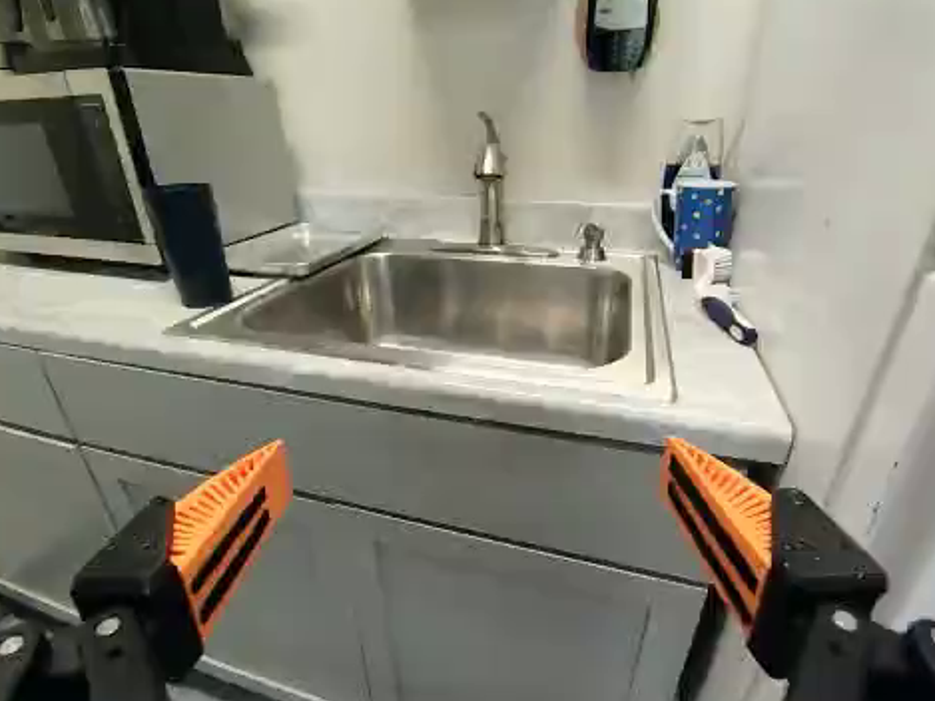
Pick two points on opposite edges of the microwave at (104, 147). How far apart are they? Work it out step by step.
True size ≈ 30.0 cm
Endpoints: (104, 70), (104, 259)
Apparent size = 259 − 70 = 189 px
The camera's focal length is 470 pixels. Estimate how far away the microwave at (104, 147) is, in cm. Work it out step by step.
Distance from the camera = focal length × true size ÷ apparent size = 470 × 30.0 ÷ 189 = 74.6 cm
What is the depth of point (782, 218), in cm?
50.3
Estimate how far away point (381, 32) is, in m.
0.917
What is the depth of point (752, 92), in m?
0.705
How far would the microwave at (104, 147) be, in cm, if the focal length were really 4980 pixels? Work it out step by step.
Distance from the camera = focal length × true size ÷ apparent size = 4980 × 30.0 ÷ 189 = 790.5 cm
